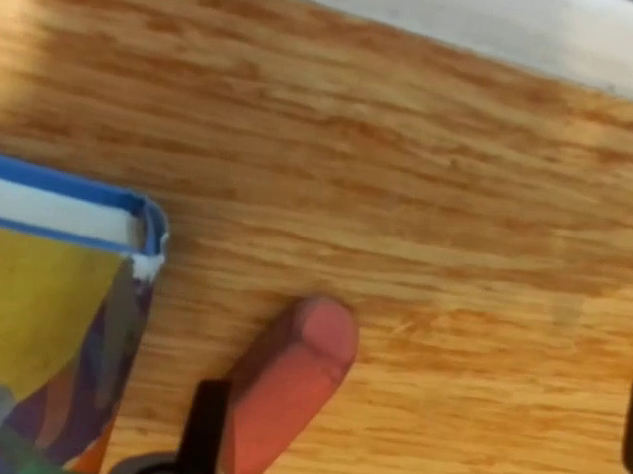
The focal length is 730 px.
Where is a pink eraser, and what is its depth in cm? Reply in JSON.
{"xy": [293, 391], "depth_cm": 17.1}
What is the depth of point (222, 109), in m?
0.15
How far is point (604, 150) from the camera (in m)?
0.17
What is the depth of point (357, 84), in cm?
15.0
